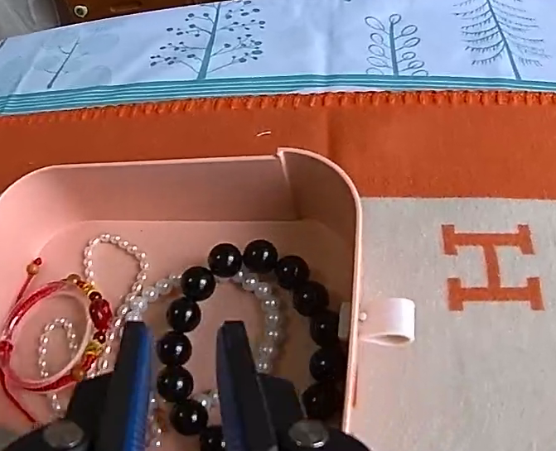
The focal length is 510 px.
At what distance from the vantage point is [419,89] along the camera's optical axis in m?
0.29

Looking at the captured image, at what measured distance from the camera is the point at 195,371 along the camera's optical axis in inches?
8.19

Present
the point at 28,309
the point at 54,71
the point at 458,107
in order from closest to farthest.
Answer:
the point at 28,309 < the point at 458,107 < the point at 54,71

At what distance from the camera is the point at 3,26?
104.0 centimetres

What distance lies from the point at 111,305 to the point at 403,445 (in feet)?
0.49

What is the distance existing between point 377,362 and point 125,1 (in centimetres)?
111.7

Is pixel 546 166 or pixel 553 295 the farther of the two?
pixel 546 166

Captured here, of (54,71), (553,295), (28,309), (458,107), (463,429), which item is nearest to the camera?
(463,429)

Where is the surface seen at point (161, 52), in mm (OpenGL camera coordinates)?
(-83, 128, -352)

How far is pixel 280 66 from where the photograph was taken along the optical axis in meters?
0.32

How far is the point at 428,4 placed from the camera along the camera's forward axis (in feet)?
1.11

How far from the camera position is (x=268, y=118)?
0.955 ft

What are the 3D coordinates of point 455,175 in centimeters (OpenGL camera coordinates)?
(9.2, 2.4, -24.9)

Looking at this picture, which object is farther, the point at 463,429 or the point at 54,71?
the point at 54,71

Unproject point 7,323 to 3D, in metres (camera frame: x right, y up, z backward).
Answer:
(-0.135, -0.052, -0.227)

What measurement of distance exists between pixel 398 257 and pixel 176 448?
127 millimetres

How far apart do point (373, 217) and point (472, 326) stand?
0.07 m

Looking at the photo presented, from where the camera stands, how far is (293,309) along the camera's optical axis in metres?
0.22

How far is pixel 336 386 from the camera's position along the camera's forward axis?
0.19m

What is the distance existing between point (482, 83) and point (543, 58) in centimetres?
5.7

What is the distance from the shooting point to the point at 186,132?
0.966 feet

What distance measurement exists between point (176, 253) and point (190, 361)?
2.29 inches

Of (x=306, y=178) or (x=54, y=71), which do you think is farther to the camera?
(x=54, y=71)
